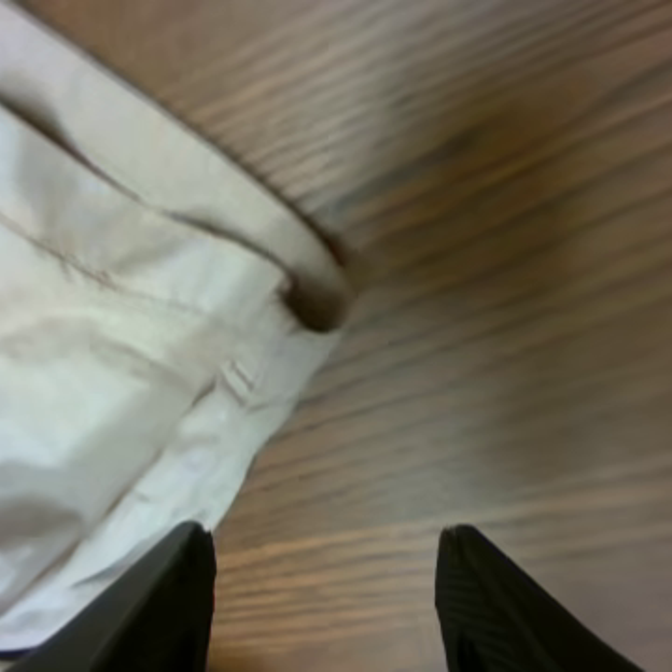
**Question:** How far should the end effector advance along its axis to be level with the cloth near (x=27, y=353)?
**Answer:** 12.0 centimetres

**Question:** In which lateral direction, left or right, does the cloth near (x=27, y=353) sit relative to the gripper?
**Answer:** left

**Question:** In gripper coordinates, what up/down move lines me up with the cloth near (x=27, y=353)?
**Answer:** down 2.5 centimetres

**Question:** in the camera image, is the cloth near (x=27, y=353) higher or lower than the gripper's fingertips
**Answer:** higher

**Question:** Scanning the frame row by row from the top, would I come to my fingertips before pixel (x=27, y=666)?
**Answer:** yes

